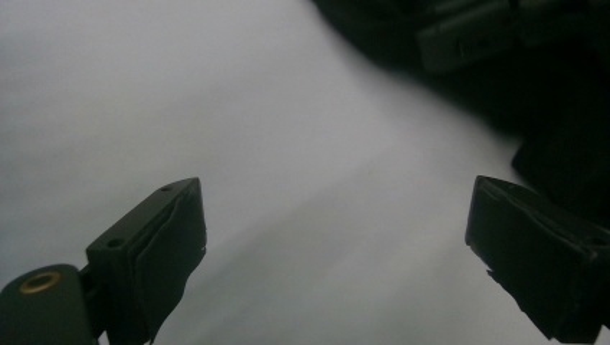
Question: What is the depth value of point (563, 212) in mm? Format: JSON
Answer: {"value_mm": 72}

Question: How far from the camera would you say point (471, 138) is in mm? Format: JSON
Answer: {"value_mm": 176}

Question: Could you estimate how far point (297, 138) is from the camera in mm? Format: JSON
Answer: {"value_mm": 159}

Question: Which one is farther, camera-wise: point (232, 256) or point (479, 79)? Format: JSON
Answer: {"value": "point (479, 79)"}

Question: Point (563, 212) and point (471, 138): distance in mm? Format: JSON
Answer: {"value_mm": 113}

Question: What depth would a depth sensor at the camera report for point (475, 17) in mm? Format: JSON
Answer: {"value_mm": 154}

